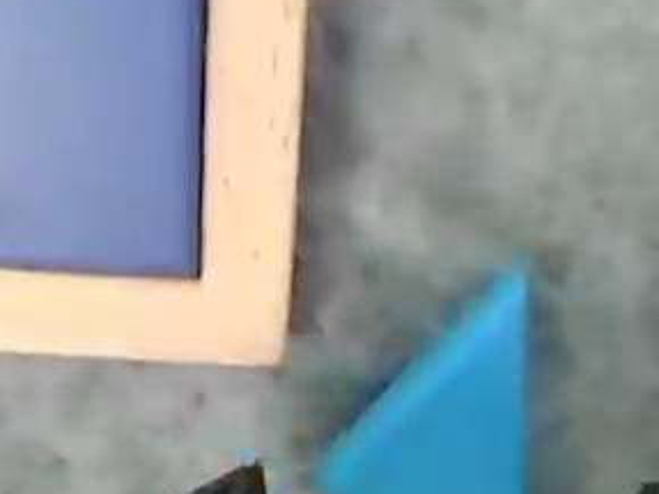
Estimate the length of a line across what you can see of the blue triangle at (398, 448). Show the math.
Real size ~ 2.4 cm
Edges: (325, 451), (527, 444)
Size in the image = sqrt((527 - 325)**2 + (451 - 444)**2) = 202 px
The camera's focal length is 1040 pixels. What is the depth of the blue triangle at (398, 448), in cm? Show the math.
Distance from the camera = focal length * real size / size in the image = 1040 * 2.4 / 202 = 12.4 cm
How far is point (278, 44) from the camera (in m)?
0.104
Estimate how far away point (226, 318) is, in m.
0.113
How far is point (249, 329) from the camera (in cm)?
11.4
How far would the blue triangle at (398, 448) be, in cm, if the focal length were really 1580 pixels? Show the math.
Distance from the camera = focal length * real size / size in the image = 1580 * 2.4 / 202 = 18.8 cm
